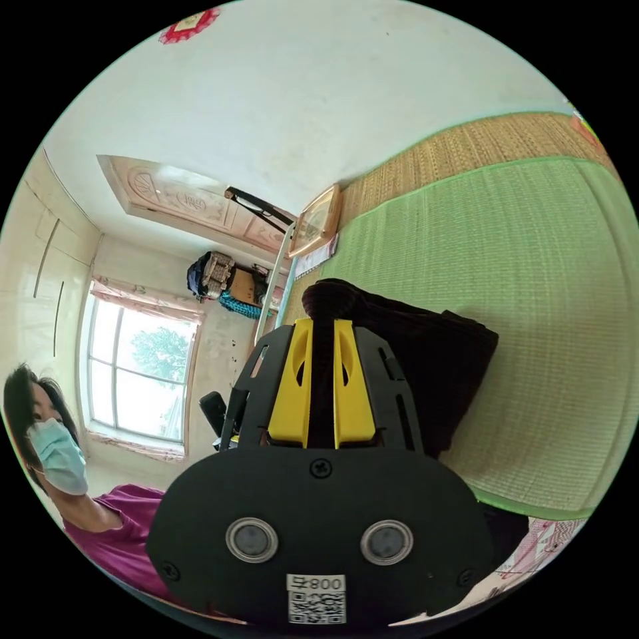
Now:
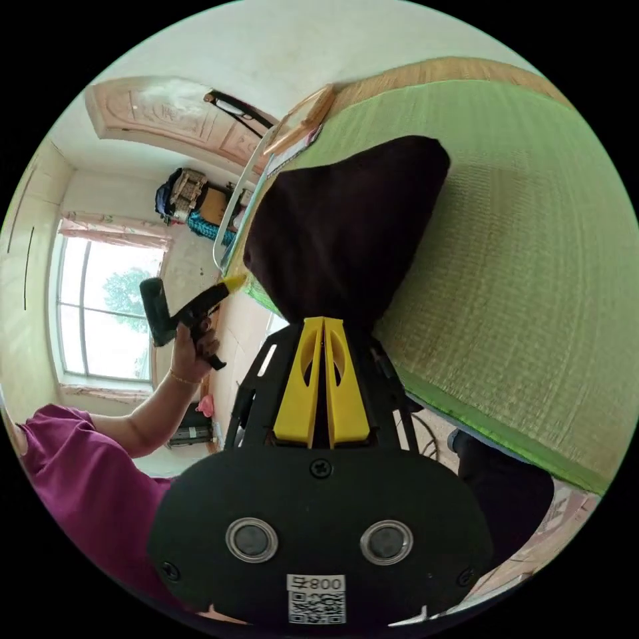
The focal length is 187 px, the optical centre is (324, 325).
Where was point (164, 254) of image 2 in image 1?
[197, 327]
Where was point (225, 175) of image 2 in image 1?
[251, 258]
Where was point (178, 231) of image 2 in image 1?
[209, 307]
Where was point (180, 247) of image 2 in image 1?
[212, 320]
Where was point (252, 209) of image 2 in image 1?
[289, 305]
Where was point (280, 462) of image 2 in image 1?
on the gripper
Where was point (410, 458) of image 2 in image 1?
on the gripper
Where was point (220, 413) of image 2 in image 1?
hidden
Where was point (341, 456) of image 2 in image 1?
on the gripper
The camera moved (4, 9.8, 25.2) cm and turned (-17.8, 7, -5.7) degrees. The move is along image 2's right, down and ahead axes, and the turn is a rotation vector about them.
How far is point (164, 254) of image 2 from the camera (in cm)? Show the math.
Same point in image 1: (197, 327)
Lens distortion: too large to triangulate
Depth by eye ≈ 255.0 cm
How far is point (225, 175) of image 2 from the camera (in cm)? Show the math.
Same point in image 1: (251, 258)
Lens distortion: too large to triangulate
Depth by eye ≈ 186.8 cm
